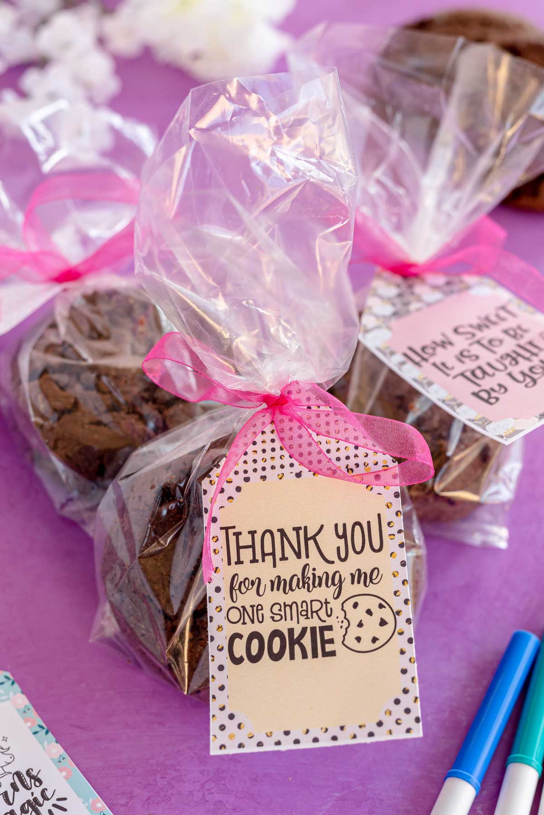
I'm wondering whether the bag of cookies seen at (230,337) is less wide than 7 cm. No.
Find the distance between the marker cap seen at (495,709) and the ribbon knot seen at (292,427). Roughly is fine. 10 cm.
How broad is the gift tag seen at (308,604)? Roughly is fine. 5 cm.
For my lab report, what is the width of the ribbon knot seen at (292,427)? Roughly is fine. 8 cm.
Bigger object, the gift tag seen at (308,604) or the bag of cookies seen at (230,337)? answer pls The bag of cookies.
